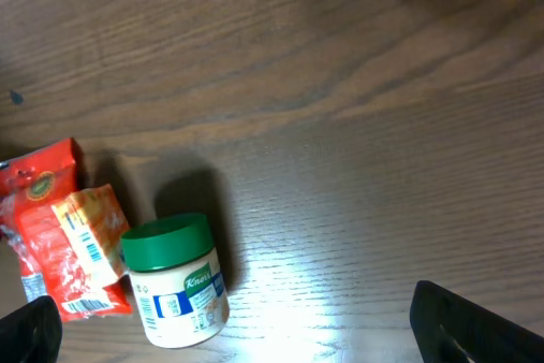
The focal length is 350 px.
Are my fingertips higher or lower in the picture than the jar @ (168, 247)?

lower

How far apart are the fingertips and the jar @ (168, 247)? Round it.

14 cm

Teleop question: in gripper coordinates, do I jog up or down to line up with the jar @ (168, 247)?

down

